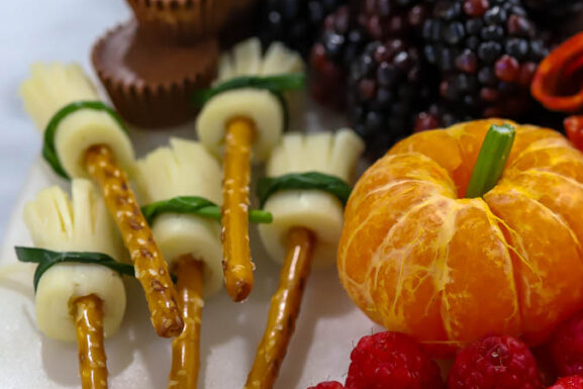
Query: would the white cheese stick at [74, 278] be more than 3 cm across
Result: no
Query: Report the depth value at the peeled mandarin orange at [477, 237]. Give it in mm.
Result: approx. 333 mm
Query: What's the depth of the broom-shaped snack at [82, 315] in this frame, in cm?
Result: approx. 34.6 cm
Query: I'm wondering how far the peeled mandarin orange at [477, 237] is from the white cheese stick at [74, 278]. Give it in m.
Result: approx. 0.082 m
